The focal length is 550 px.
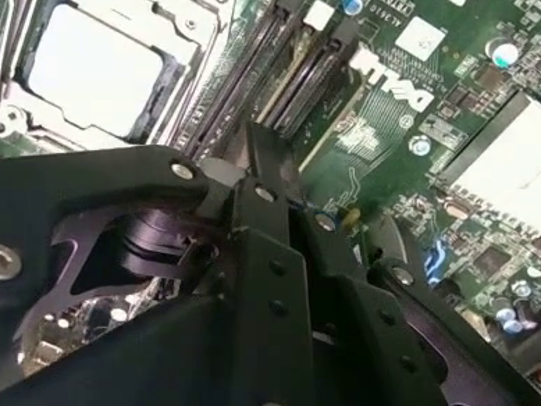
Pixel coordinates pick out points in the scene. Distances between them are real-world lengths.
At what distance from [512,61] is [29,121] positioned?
0.588 feet

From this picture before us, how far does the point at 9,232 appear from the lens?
0.07 meters

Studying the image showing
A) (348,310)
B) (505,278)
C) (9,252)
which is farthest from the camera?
(505,278)

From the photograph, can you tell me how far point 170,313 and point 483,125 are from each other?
0.545ft

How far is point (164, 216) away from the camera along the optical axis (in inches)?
4.30

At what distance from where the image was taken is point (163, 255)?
0.11 m

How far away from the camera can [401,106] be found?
0.21 metres

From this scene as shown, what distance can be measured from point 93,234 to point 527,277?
0.21 m

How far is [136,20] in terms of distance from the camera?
7.33 inches

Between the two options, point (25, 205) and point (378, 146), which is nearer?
point (25, 205)

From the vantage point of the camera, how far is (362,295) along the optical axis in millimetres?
102

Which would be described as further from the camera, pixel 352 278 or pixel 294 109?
pixel 294 109

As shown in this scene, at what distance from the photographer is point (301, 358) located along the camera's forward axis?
7.6 cm

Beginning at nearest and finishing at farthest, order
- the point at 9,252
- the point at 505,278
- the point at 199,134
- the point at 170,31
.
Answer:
1. the point at 9,252
2. the point at 170,31
3. the point at 199,134
4. the point at 505,278

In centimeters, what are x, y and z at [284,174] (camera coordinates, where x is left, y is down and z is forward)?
(-0.3, -0.7, 14.4)

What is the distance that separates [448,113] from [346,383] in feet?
0.48

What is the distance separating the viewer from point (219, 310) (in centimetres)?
8.6

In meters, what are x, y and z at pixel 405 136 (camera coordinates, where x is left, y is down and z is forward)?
(-0.051, -0.025, 0.215)

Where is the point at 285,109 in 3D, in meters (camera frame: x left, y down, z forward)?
(-0.005, -0.035, 0.205)

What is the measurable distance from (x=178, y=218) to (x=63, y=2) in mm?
117

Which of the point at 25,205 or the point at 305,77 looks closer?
the point at 25,205

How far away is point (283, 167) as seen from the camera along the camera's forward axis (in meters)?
0.15

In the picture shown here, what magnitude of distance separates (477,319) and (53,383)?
0.23 m
